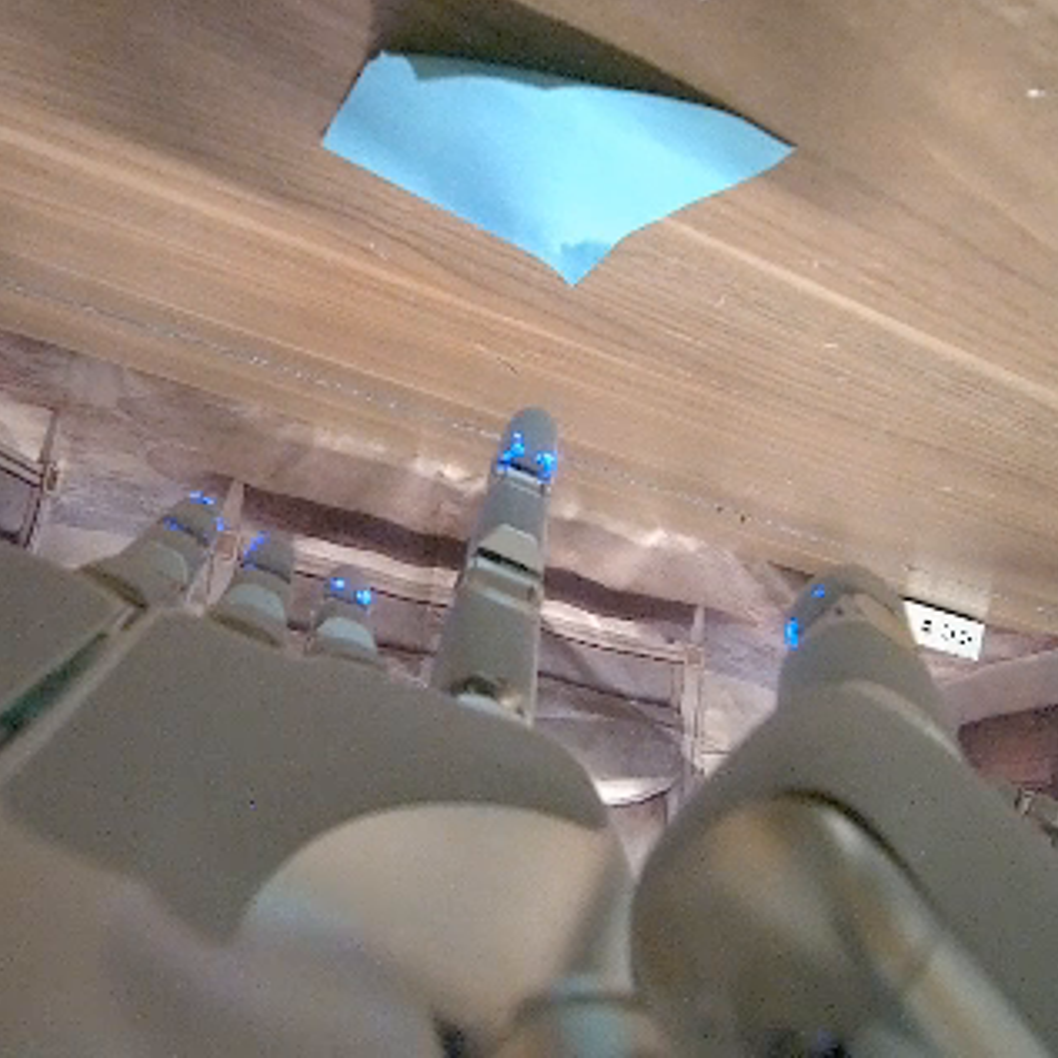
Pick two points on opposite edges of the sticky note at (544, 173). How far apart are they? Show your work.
True size ≈ 8.4 cm
Endpoints: (329, 131), (693, 202)
Size in pixels = sqrt((693 - 329)^2 + (202 - 131)^2) = 371 px
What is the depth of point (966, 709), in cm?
100.4
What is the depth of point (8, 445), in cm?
69.3
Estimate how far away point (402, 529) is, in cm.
78.2
